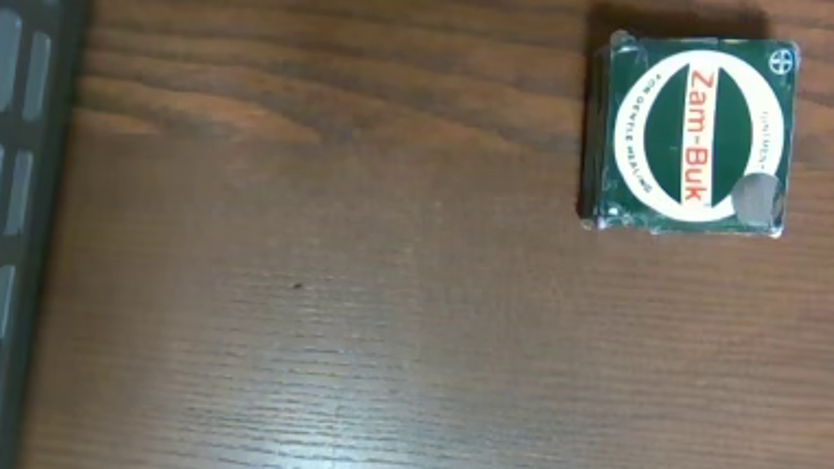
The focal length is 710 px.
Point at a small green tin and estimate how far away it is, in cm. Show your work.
Position in the image: (690, 110)
Opposite edges: (686, 230), (694, 40)
Span in pixels = √((694 - 686)² + (230 - 40)²) = 190 px
Real span ≈ 6.2 cm
Distance = focal length · real span / span in pixels = 710 · 6.2 / 190 = 23.2 cm
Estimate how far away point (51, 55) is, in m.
0.238
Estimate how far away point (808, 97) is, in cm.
25.3
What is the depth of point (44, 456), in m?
0.284
